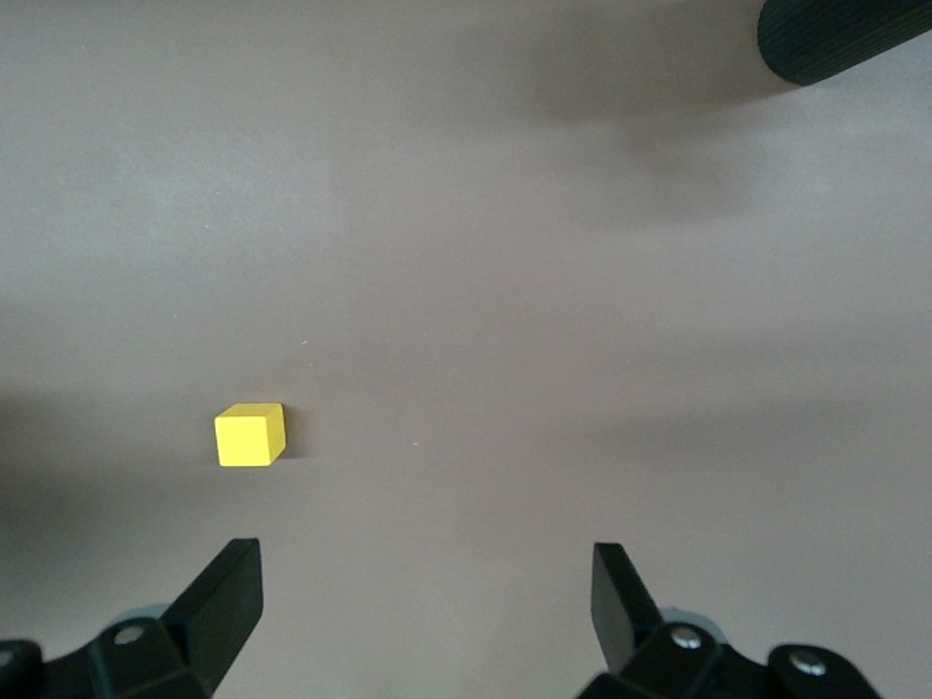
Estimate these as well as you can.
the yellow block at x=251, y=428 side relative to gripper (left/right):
Left.
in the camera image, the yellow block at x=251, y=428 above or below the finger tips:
Above.
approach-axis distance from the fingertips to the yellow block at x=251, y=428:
0.361 m.
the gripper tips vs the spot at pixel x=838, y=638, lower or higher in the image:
Higher.
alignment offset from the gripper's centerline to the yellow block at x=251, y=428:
Left 0.190 m and down 0.054 m.
